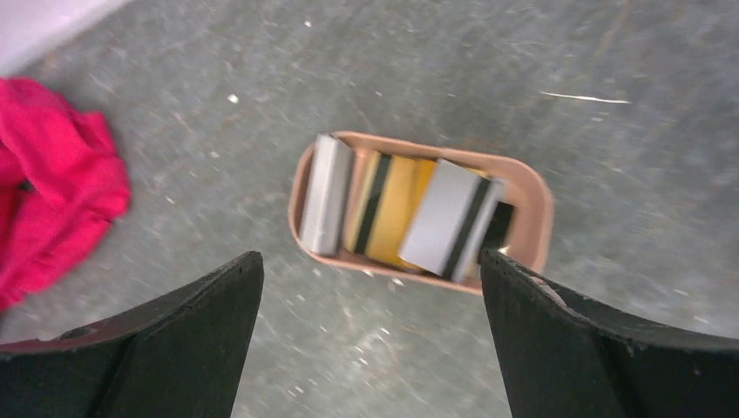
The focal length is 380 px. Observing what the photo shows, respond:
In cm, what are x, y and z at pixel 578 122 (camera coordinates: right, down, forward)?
(16.9, -7.3, 31.1)

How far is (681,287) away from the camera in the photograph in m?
0.292

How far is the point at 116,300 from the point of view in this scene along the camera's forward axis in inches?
13.66

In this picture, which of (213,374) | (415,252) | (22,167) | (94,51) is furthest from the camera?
(94,51)

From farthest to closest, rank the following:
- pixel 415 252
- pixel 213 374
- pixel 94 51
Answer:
pixel 94 51, pixel 415 252, pixel 213 374

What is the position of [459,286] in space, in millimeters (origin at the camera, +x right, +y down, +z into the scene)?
(60, 54, 267)

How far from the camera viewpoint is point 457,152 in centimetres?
27.8

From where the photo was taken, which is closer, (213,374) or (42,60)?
(213,374)

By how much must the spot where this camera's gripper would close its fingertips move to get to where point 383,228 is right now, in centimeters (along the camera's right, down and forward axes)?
(0.8, -0.4, 15.7)

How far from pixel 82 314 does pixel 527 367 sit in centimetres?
40.5

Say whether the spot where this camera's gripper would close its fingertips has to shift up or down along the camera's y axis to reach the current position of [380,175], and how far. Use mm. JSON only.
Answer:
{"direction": "up", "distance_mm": 47}

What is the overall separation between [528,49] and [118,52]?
38.9cm

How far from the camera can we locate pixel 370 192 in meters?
0.313

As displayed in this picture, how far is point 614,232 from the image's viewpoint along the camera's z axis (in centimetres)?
30.1

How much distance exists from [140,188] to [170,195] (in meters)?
0.032

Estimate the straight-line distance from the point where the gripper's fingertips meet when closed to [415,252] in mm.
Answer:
148

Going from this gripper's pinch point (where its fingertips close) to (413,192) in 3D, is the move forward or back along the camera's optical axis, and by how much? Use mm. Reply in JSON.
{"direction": "forward", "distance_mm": 154}

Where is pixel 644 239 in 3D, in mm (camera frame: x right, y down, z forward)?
(215, 23, 298)

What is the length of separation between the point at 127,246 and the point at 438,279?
0.288 metres

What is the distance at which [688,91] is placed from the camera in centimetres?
30.3

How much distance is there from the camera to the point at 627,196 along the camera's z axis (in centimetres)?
30.2

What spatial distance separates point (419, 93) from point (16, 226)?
37.1 cm

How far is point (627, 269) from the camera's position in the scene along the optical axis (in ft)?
0.976

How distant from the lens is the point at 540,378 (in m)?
0.095

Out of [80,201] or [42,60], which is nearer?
[80,201]

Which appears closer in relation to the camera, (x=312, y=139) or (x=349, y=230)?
(x=349, y=230)
